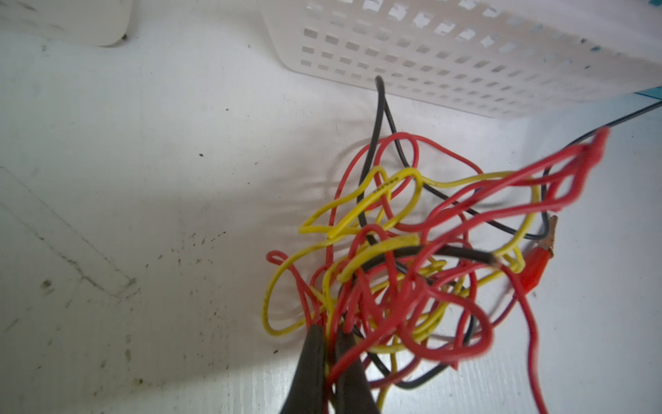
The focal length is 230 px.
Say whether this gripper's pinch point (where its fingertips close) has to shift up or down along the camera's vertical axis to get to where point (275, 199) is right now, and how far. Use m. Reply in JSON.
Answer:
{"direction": "up", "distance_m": 0.055}

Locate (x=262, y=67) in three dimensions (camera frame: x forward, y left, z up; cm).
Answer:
(15.3, 4.5, 8.7)

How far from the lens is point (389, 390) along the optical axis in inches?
5.49

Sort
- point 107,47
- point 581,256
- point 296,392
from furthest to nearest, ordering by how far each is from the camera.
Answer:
point 581,256 → point 107,47 → point 296,392

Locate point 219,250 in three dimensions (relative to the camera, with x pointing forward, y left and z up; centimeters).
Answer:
(13.2, 6.4, -2.3)

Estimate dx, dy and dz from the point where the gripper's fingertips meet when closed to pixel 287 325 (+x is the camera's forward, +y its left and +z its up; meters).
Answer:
(0.039, 0.024, -0.013)

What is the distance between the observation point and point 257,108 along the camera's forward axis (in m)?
0.148

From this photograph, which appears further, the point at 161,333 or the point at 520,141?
the point at 520,141

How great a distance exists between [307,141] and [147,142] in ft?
0.303

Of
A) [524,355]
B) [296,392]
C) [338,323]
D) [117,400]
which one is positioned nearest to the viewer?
[296,392]

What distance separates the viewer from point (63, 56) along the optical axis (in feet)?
0.425

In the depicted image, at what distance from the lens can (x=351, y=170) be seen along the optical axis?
15.5cm

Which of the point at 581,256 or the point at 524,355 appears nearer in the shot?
the point at 524,355

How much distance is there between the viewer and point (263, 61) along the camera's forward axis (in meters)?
0.154

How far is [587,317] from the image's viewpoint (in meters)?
0.179

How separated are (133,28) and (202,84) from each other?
5.0cm

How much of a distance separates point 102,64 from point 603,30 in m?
0.230

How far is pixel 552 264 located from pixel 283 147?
220 mm

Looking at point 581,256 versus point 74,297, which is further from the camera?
point 581,256

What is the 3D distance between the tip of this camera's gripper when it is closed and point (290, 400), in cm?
3.6

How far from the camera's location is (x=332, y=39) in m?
0.117

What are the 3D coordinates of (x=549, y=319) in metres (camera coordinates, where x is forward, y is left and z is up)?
(0.171, -0.164, -0.079)

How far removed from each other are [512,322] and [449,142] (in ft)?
0.425

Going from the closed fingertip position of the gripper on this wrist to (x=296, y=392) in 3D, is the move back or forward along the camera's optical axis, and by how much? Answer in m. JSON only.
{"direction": "back", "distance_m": 0.033}

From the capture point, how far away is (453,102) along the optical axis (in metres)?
0.168

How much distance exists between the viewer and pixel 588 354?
17.4cm

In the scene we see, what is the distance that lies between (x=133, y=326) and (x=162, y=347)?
0.018 m
